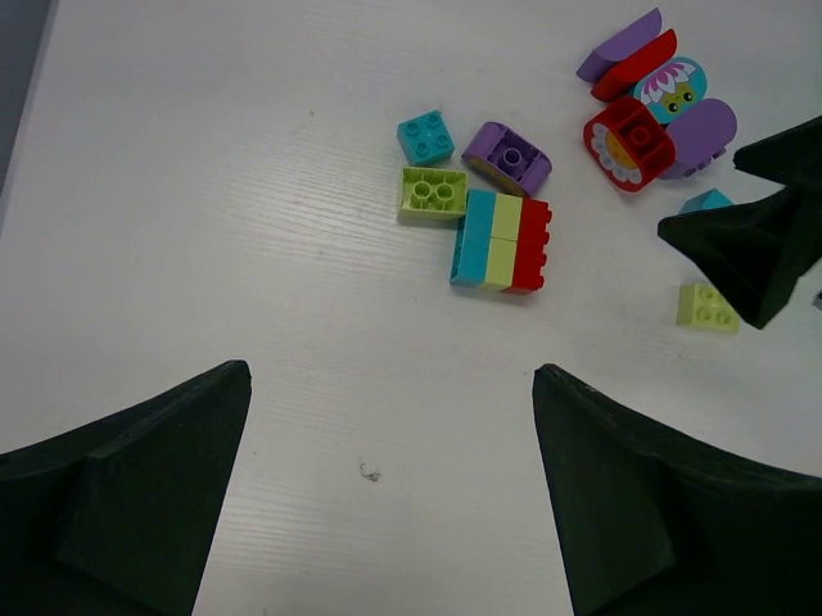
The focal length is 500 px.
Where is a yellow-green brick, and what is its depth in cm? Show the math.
Pixel: (504, 249)
Endpoints: (494, 289), (504, 240)
Size in the image = sqrt((504 - 494)^2 + (289 - 240)^2) = 50 px
Real size ≈ 3.4 cm
Depth = focal length * real size / size in the image = 500 * 3.4 / 50 = 34.0 cm
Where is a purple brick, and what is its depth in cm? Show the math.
Pixel: (497, 153)
Endpoints: (475, 137), (541, 184)
Size in the image = sqrt((541 - 475)^2 + (184 - 137)^2) = 81 px
Real size ≈ 5.9 cm
Depth = focal length * real size / size in the image = 500 * 5.9 / 81 = 36.4 cm
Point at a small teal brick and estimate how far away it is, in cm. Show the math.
Pixel: (424, 135)
Endpoints: (416, 118), (434, 162)
Size in the image = sqrt((434 - 416)^2 + (162 - 118)^2) = 48 px
Real size ≈ 3.4 cm
Depth = focal length * real size / size in the image = 500 * 3.4 / 48 = 35.4 cm
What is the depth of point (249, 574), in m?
0.340
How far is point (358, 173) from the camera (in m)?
0.370
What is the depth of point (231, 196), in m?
0.361
